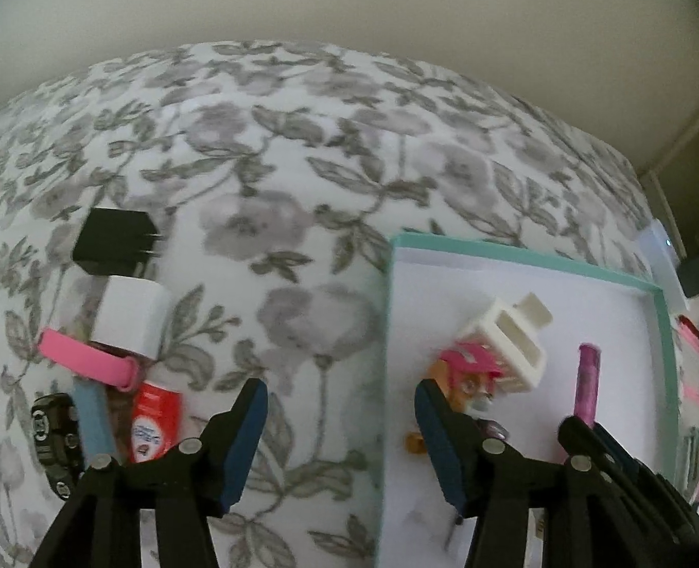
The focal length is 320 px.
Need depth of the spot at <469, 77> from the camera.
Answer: about 12.6 in
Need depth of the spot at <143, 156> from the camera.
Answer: about 8.5 in
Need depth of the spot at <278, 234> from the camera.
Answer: about 7.8 in
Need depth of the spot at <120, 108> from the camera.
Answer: about 9.7 in
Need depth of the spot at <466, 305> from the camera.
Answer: about 7.5 in
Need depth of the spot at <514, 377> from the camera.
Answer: about 5.9 in
